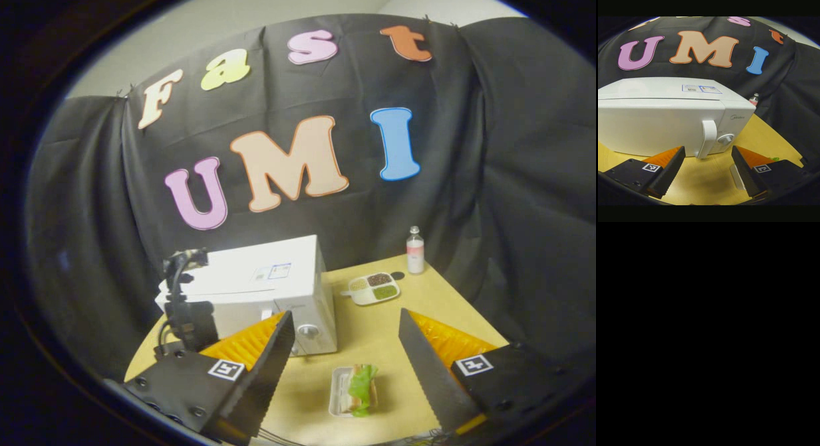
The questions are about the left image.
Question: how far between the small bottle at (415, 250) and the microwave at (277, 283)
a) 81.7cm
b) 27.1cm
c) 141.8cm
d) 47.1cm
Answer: d) 47.1cm

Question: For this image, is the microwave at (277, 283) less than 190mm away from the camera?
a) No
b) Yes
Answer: a) No

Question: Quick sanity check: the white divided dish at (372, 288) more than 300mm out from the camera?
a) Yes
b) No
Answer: a) Yes

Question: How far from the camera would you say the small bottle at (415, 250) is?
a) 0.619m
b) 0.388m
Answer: a) 0.619m

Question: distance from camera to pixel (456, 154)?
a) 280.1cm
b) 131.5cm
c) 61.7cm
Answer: c) 61.7cm

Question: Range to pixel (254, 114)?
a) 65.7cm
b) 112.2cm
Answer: a) 65.7cm

